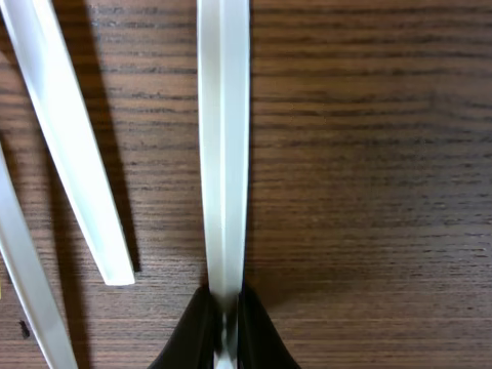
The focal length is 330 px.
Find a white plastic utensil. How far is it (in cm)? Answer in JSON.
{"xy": [29, 15], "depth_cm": 6.6}
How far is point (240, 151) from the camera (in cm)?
7.8
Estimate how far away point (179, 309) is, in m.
0.101
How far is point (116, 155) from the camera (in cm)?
8.1
